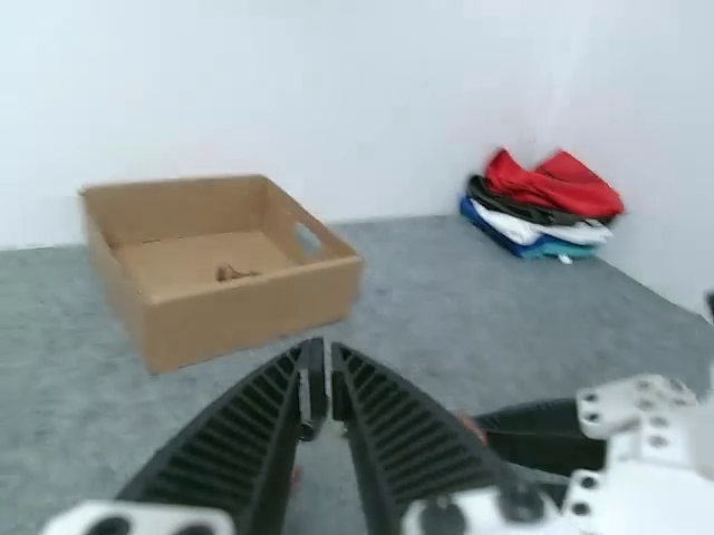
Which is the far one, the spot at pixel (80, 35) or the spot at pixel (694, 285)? The spot at pixel (694, 285).
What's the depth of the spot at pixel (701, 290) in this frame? 64 cm.
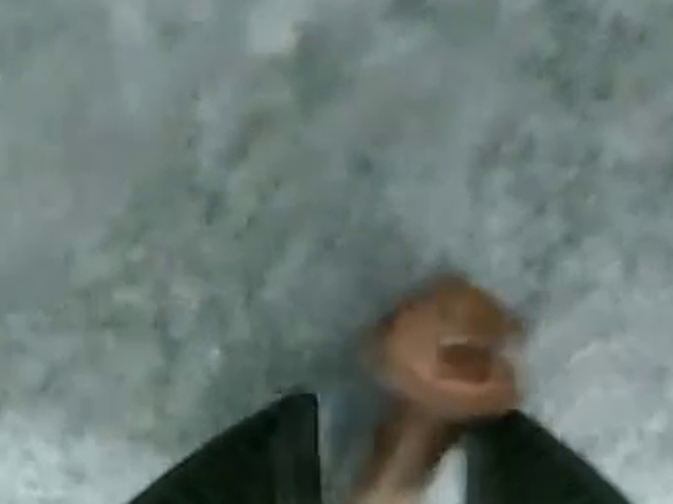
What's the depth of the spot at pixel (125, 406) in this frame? 12 cm.
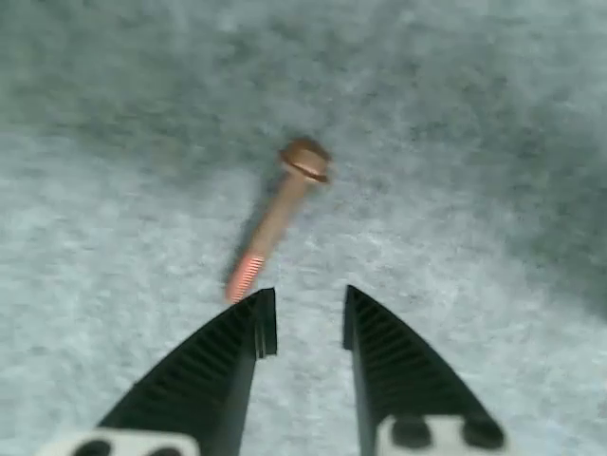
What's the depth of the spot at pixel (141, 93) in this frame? 15 cm.
